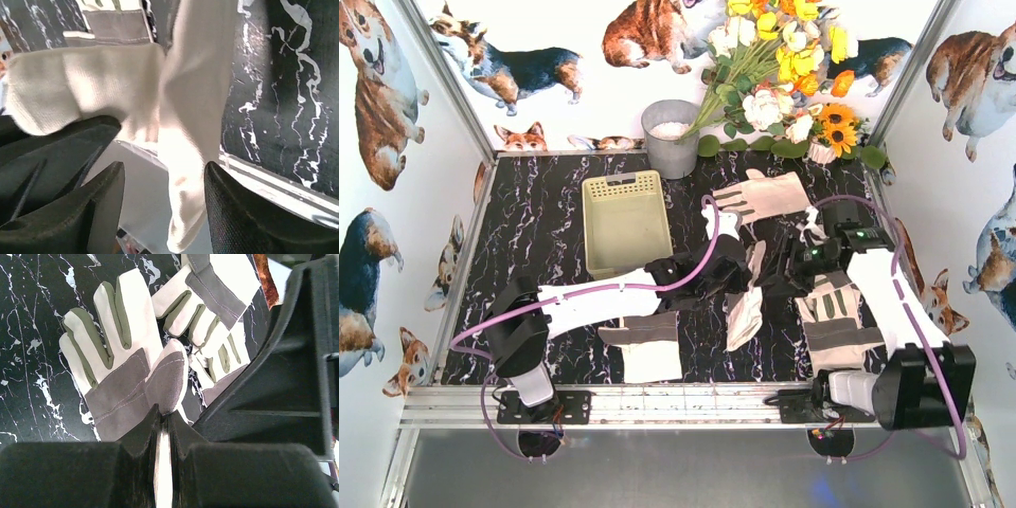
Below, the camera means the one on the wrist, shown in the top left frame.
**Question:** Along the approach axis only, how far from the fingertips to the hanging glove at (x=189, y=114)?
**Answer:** 2.0 centimetres.

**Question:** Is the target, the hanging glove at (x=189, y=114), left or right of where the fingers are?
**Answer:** Right.

